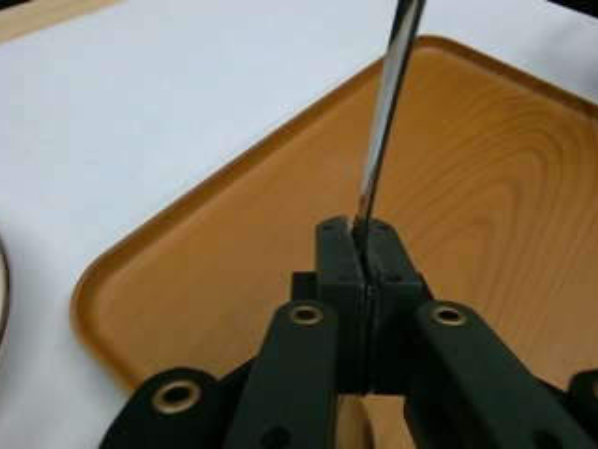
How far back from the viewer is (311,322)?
7.1 cm

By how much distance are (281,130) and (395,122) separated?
0.092m

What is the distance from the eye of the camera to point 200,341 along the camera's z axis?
0.197 metres

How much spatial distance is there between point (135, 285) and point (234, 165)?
0.093 m

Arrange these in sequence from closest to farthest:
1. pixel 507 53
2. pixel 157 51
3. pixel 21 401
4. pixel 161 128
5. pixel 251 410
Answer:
pixel 251 410 → pixel 21 401 → pixel 161 128 → pixel 157 51 → pixel 507 53

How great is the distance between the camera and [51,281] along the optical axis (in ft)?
0.713

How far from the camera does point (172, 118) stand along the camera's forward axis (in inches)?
11.86

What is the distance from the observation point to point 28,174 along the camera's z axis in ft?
0.855

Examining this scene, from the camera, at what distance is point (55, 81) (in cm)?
31.8

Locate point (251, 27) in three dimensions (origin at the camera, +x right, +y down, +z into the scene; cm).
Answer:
(-4.5, -18.9, 38.9)

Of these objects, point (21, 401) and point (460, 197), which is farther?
point (460, 197)

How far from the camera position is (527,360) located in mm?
201

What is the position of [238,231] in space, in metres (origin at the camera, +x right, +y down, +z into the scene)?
(-0.035, 0.004, 0.239)

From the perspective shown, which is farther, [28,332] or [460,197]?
[460,197]

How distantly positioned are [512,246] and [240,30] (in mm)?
304

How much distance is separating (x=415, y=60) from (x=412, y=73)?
0.023m

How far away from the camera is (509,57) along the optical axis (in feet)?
1.274

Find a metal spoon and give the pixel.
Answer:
(387,113)
